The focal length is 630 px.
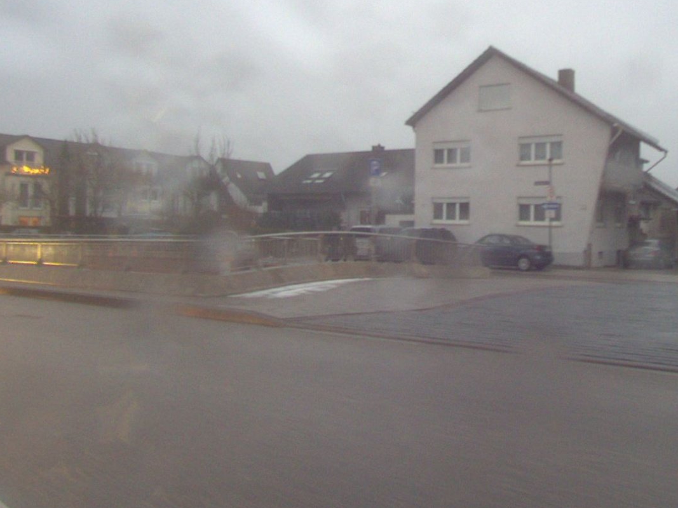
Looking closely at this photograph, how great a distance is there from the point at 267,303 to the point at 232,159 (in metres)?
21.0

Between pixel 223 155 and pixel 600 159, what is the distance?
1734 cm

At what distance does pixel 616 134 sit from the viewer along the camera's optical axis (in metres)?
30.2

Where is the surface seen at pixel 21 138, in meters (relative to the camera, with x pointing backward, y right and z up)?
(-59.08, -26.92, 9.81)

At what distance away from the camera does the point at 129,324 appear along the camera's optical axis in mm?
10355

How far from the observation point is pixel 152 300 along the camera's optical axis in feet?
39.8

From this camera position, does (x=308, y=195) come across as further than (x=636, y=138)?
Yes

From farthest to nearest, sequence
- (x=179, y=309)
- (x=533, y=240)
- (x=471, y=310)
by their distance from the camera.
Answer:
(x=533, y=240), (x=179, y=309), (x=471, y=310)

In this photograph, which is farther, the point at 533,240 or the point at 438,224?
the point at 438,224

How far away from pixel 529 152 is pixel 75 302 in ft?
70.1

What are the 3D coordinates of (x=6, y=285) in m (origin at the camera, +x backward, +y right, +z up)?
(-16.68, -7.83, -0.68)

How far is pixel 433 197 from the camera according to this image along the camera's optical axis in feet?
104

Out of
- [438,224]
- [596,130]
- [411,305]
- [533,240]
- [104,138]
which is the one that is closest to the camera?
[411,305]

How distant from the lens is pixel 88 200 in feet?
180

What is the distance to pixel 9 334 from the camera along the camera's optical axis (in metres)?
9.64

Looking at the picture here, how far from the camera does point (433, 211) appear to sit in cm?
3203

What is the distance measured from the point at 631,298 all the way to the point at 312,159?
1927 inches

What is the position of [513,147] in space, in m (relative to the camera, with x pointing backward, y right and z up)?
(-28.76, 8.20, 4.86)

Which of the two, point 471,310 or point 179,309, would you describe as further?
point 179,309

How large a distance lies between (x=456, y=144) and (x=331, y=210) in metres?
18.3

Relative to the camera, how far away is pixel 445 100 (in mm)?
31079

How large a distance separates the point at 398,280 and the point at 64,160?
4712 cm

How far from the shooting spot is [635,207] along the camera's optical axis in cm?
3341
